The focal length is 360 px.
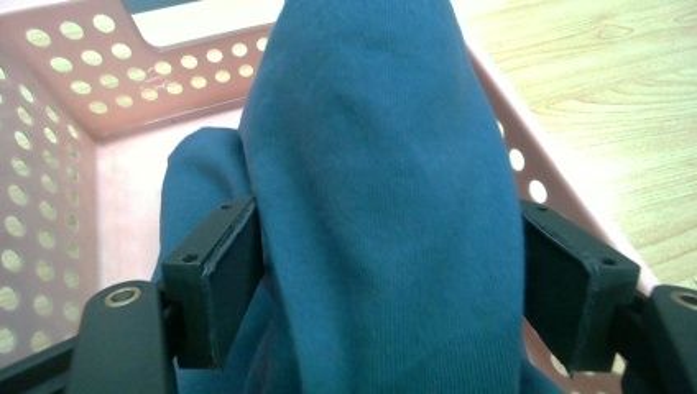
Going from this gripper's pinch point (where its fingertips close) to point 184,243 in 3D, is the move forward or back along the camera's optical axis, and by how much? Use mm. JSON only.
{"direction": "back", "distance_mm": 41}

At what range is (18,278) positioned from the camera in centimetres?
13.8

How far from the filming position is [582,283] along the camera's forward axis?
0.068 m

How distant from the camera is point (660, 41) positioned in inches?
10.77

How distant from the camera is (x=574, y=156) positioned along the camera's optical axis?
22.5cm

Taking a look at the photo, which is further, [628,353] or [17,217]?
[17,217]

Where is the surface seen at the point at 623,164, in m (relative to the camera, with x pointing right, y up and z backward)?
(0.173, 0.020, -0.222)

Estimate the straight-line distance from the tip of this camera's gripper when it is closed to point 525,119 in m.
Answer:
0.071

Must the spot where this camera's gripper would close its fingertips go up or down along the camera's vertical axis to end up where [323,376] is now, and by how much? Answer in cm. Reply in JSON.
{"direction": "down", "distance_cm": 2.1}

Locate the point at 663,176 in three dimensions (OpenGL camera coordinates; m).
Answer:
(0.194, 0.013, -0.218)

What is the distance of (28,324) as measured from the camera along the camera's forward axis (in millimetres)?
136

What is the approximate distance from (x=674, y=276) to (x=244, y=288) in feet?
0.745

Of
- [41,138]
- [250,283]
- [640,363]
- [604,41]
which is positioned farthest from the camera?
[604,41]

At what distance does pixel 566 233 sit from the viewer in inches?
3.03

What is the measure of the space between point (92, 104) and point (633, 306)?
260mm

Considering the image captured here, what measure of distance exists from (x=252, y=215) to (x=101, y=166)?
184 mm

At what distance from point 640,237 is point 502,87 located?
0.447ft

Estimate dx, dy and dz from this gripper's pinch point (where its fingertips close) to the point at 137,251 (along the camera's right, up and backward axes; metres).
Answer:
(-0.125, -0.022, -0.080)

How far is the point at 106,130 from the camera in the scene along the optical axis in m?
0.225

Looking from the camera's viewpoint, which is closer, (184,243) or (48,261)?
(184,243)

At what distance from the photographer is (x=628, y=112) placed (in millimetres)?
241

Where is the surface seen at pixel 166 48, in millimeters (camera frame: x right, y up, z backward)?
(-102, 84, -199)

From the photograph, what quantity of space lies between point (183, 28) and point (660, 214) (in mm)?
353

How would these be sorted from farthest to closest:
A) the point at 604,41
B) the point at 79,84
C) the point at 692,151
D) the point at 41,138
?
the point at 604,41 > the point at 692,151 > the point at 79,84 > the point at 41,138

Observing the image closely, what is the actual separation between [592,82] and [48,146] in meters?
0.340

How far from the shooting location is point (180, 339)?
0.221 feet

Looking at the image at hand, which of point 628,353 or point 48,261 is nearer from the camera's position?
point 628,353
